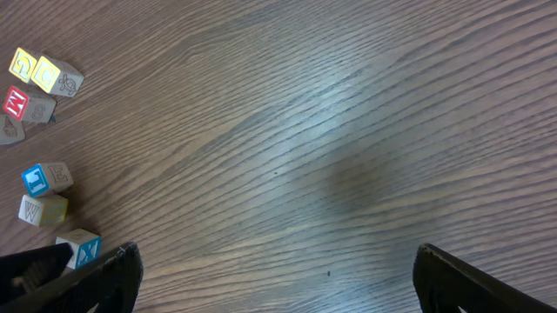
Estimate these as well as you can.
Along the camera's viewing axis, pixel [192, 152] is 29.9 centimeters out.
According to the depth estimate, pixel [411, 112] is 25.0 centimeters from the camera.
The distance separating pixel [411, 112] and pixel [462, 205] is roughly 9.3 centimeters.
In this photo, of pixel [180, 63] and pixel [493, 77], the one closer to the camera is pixel [493, 77].
